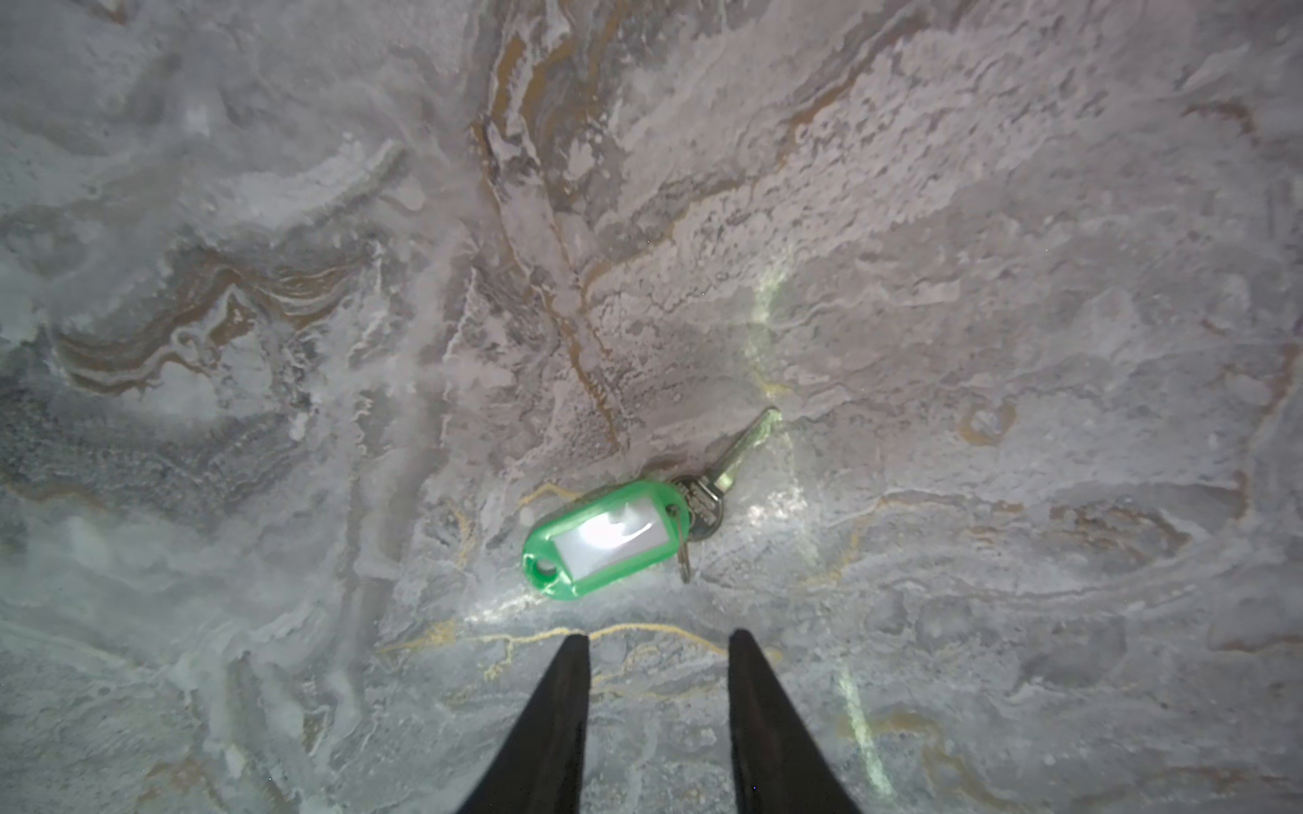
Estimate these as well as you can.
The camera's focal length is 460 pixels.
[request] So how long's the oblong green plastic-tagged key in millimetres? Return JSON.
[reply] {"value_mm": 49}
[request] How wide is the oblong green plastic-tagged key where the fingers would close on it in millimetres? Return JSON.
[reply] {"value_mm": 22}
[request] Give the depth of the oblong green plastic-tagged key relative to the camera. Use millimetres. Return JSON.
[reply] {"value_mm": 123}
